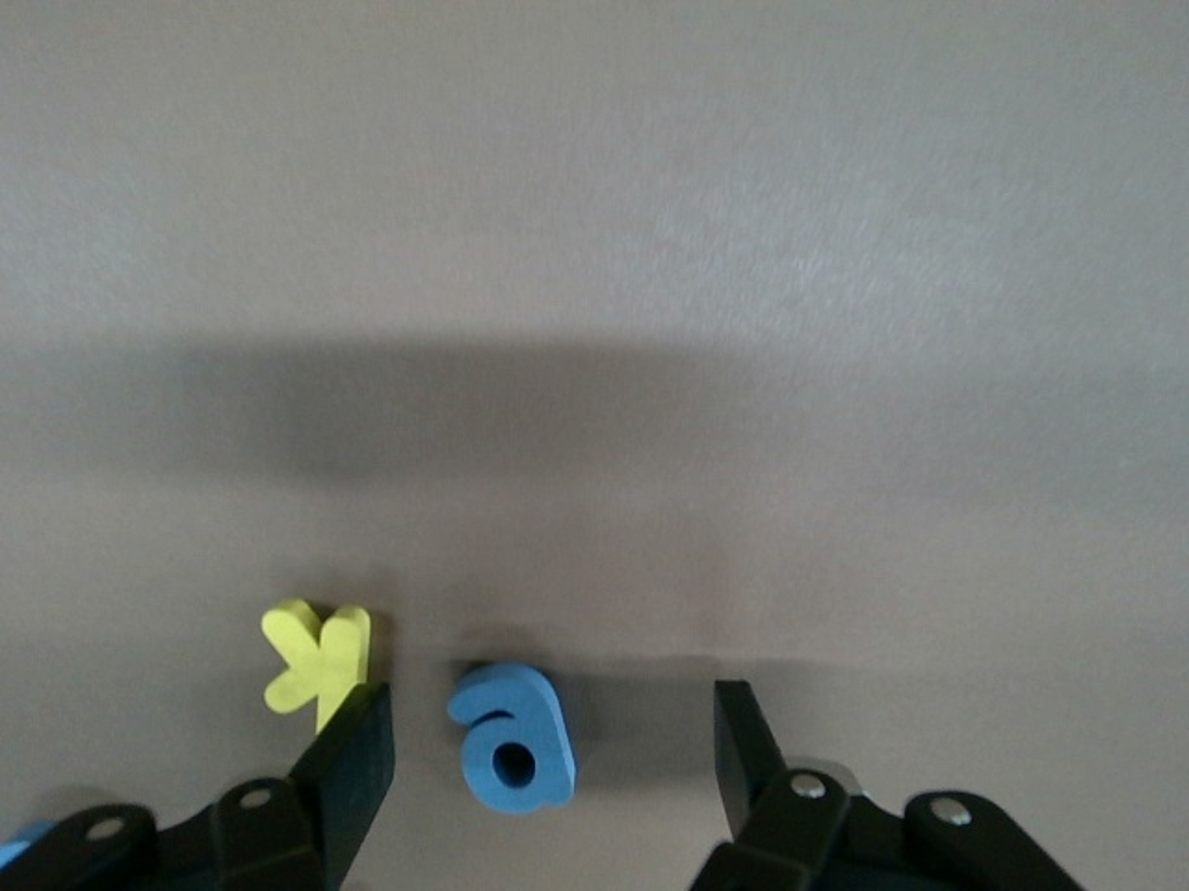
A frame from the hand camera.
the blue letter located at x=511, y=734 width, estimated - 24 mm
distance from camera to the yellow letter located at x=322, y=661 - 157 mm
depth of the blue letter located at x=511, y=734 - 160 mm
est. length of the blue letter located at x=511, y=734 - 36 mm
